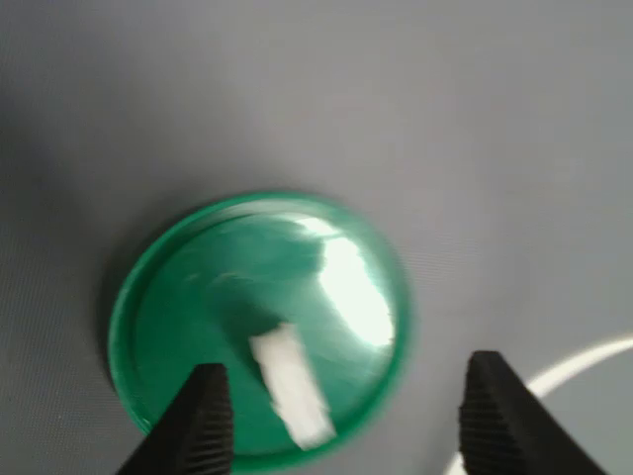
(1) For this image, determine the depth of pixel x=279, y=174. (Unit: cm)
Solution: 16 cm
